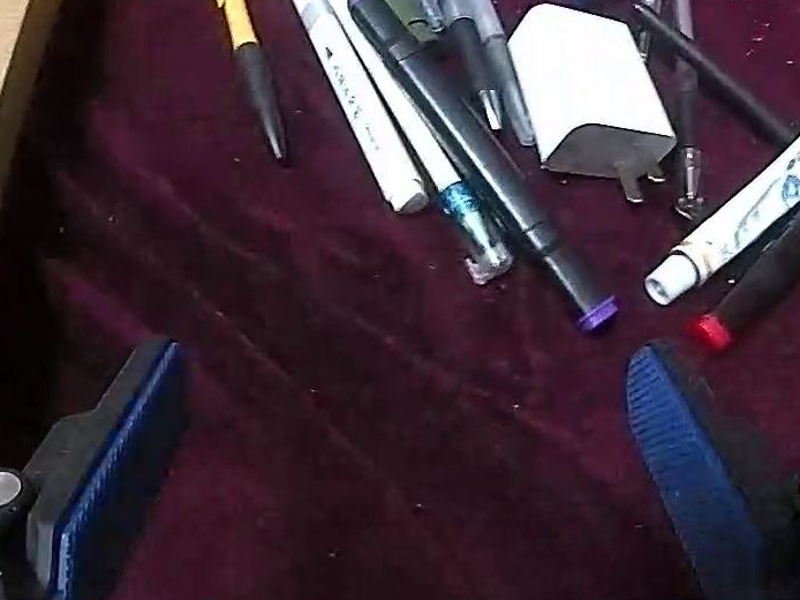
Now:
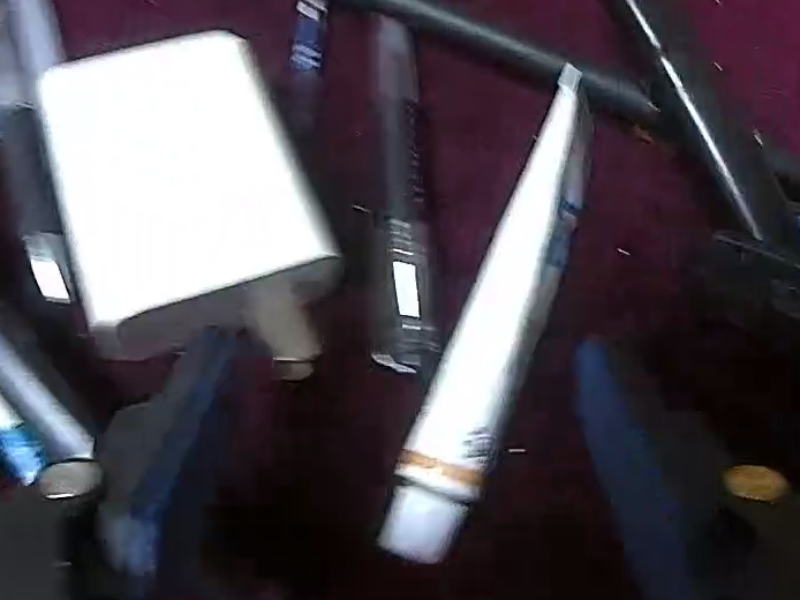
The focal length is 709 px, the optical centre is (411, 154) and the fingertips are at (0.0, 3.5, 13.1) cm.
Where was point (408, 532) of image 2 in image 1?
[671, 278]
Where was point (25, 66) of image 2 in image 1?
out of view
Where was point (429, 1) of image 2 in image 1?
[707, 58]
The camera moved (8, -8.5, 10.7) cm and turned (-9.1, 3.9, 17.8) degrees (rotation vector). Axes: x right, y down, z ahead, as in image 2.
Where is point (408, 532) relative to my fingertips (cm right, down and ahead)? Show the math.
Match in image 1: (671, 278)
Lens distortion: large, but it mostly cancels out here
Without the rotation = (671, 278) rotated by (9.1, -3.9, -17.8) degrees = (624, 89)
Parallax in y = 89 - 532 = -443 px
Pixels from centre = 89 - 154 = -65 px
Depth = (focal length · move down - pixels from centre · move ahead) / parallax = (709 · (-8.5) - (-65) · 10.7) / (-443) = (-6026.5 - (-695.5)) / (-443) = -5331 / (-443) = 12.0 cm
Right of the camera ≈ 0.0 cm
Down from the camera ≈ 7.1 cm
Offset = (right, down, depth) - fingertips = (0.0, 7.1, 12.0) - (0.0, 3.5, 13.1) = (0.0, 3.6, -1.1) cm
Would the fingertips close on that exact spot? no
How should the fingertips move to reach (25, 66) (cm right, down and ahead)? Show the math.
Match in image 1: out of view, so can't triangulate
Estimated depth ≈ 16.6 cm
Right of the camera ≈ -10.1 cm
Down from the camera ≈ -2.3 cm
Offset = (right, down, depth) - fingertips = (-10.1, -2.3, 16.6) - (0.0, 3.5, 13.1) = (-10.1, -5.8, 3.5) cm
Would the fingertips close on that exact spot? no
